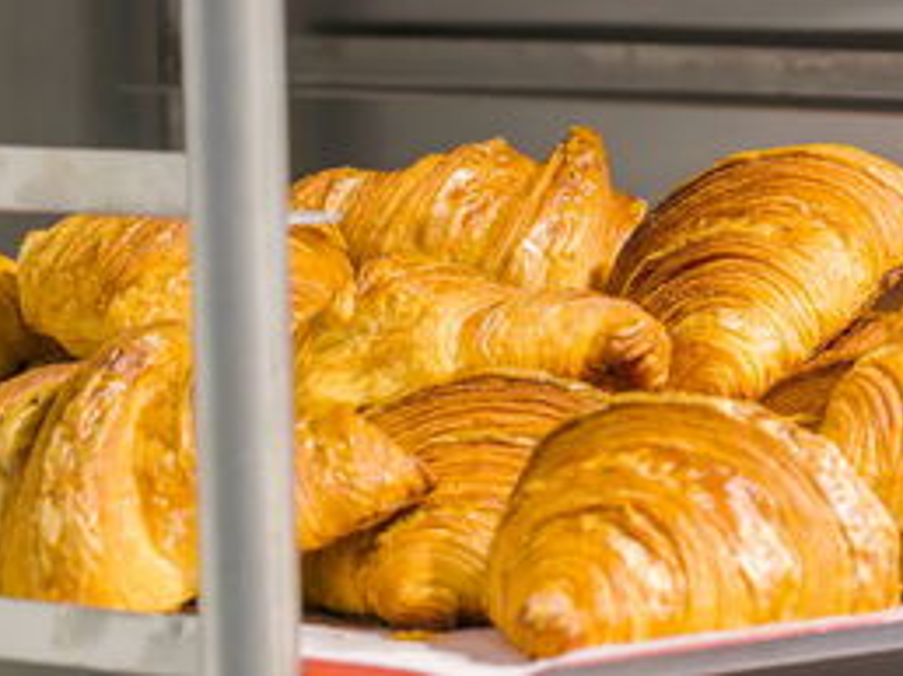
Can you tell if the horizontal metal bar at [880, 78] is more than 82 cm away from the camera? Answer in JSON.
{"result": true}
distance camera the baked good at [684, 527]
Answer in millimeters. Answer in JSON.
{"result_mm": 1188}
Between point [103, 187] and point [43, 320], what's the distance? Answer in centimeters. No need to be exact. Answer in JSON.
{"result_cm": 26}
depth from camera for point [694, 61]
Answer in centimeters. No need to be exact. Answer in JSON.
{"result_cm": 163}
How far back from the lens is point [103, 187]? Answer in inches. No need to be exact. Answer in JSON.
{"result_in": 44}
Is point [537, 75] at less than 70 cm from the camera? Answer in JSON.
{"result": false}
